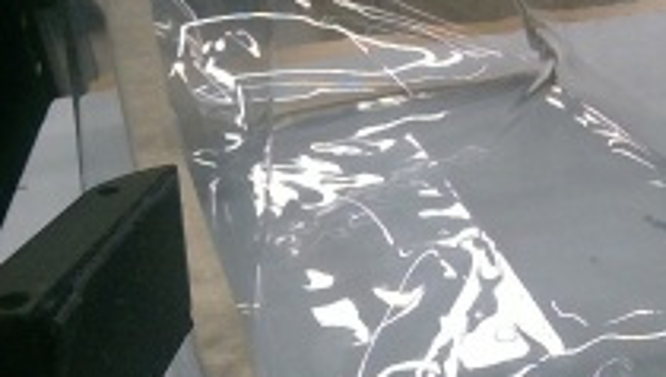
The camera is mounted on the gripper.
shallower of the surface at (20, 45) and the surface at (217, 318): the surface at (217, 318)
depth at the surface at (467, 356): 0.20 m
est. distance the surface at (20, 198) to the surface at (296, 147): 0.13 m
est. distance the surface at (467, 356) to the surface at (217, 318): 0.09 m
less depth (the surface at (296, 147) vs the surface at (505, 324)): the surface at (505, 324)
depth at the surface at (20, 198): 0.32 m
